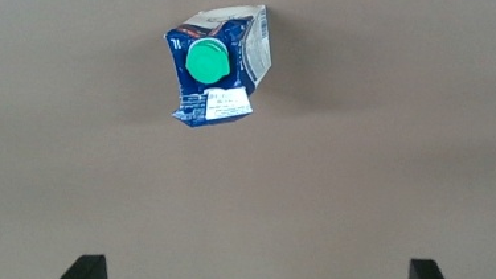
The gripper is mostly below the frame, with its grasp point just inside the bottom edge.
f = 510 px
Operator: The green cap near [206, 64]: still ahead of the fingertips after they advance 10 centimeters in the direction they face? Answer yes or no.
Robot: Yes.
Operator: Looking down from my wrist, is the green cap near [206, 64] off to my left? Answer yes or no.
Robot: Yes.
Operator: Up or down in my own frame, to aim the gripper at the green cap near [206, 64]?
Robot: Up.
